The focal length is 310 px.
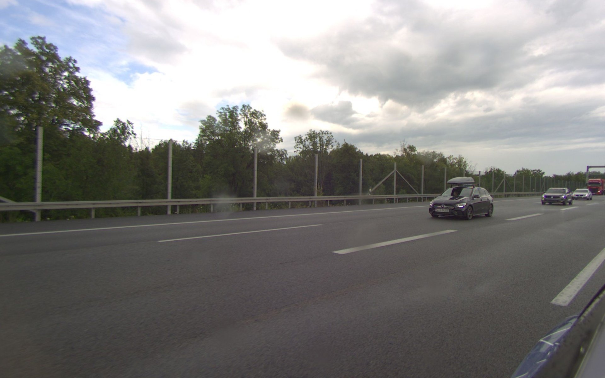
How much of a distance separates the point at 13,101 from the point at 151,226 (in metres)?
29.3

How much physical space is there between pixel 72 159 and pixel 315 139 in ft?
176

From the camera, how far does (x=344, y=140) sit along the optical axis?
63926 mm

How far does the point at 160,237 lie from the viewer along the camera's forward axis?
339 inches

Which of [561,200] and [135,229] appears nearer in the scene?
[135,229]

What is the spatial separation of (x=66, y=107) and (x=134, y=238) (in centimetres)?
3347

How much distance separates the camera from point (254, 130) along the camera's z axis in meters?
44.3

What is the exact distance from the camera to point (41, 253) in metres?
6.59

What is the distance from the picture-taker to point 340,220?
44.0 feet

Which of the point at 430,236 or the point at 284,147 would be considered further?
the point at 284,147

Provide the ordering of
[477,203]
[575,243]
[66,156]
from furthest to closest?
[66,156] > [477,203] > [575,243]

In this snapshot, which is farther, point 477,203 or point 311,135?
point 311,135

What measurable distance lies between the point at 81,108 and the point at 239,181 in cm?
1926

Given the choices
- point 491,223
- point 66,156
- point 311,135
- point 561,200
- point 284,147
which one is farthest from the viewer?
point 311,135

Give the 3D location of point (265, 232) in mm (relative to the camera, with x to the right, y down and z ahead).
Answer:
(-1026, 1423, 9738)

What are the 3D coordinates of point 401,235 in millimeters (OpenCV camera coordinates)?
(3113, 1445, 9423)

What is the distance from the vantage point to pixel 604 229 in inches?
441

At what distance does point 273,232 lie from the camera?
31.6 ft

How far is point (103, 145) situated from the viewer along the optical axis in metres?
29.9

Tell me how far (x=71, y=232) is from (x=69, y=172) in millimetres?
28772

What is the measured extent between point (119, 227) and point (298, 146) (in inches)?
2687

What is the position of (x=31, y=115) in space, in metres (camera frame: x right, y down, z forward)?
(-24.79, -6.23, 29.00)

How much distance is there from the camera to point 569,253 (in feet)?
23.1
